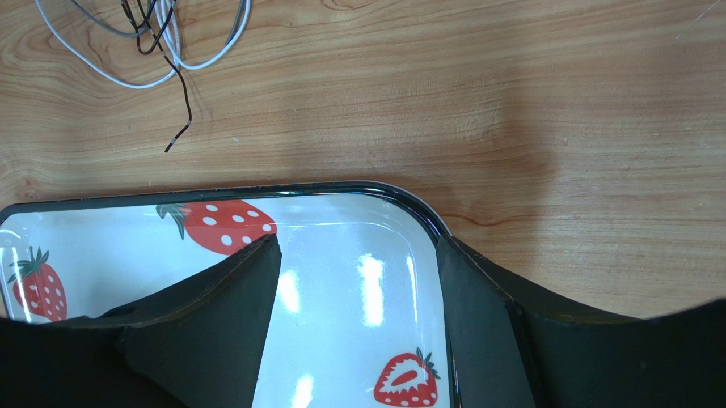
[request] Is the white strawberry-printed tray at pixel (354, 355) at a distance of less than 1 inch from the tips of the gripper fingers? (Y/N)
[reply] N.
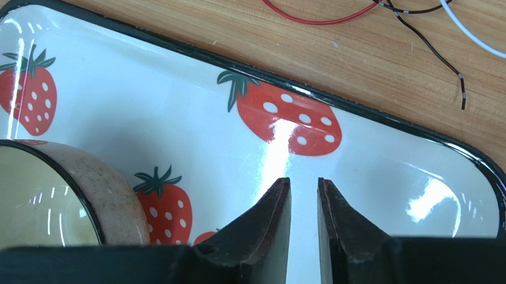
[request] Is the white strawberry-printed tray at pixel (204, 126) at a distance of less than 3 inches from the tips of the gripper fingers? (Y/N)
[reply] N.
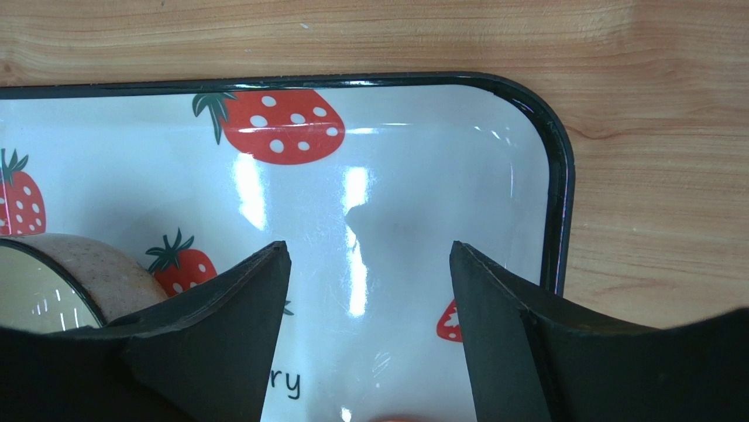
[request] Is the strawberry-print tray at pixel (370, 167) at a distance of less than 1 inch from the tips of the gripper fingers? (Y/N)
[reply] N.
